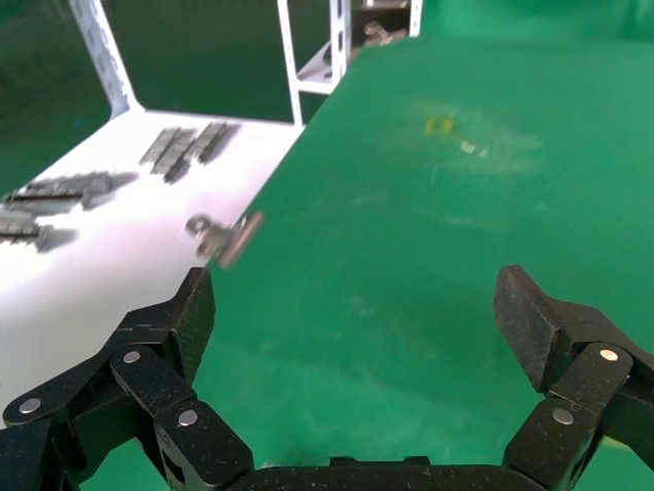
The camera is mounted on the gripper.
(1) Depth-wise, which is further back, point (601, 230) or point (546, 126)?
Solution: point (546, 126)
(2) Depth-wise, which is further back, point (310, 449) or point (339, 110)?
Solution: point (339, 110)
(3) the depth at point (66, 194)? [meters]
Solution: 0.624 m
(4) Find the depth of point (247, 172). [meters]
Solution: 0.686 m
(5) I need to know: is point (186, 185) over 0.44 m from the camera?
Solution: yes
(6) Give the 3D distance separating point (310, 449) and point (186, 185). [meters]
Solution: 0.473 m
